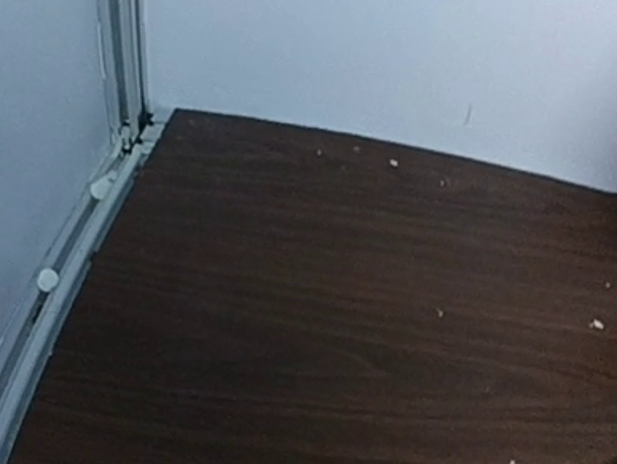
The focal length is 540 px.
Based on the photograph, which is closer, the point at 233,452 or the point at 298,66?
the point at 233,452

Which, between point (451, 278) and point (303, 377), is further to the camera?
point (451, 278)

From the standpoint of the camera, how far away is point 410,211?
1.357 ft

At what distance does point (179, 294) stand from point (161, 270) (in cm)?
2.4

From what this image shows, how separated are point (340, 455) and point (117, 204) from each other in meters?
0.254

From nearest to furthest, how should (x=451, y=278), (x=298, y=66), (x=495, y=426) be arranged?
(x=495, y=426) < (x=451, y=278) < (x=298, y=66)

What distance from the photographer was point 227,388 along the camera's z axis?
289mm

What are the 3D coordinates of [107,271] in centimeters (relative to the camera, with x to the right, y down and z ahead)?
(-13.3, 2.5, 33.8)

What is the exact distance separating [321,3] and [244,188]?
0.165 m

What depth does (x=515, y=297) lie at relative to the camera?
36.1cm

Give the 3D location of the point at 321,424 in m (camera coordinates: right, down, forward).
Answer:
(0.007, 0.104, 0.278)

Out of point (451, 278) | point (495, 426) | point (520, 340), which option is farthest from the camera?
point (451, 278)

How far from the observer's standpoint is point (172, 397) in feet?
0.918

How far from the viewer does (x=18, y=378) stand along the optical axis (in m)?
0.290

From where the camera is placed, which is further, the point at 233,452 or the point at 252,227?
the point at 252,227

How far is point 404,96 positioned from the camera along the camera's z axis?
0.464 metres

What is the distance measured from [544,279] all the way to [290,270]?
0.191 meters

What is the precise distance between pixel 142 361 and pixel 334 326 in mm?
118

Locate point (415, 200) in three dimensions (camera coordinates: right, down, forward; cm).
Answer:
(8.5, -2.6, 42.4)

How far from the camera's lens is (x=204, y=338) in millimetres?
310

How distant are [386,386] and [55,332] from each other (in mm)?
206

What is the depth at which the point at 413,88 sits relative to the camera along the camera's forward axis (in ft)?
1.500

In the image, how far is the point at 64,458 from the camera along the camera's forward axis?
0.804ft
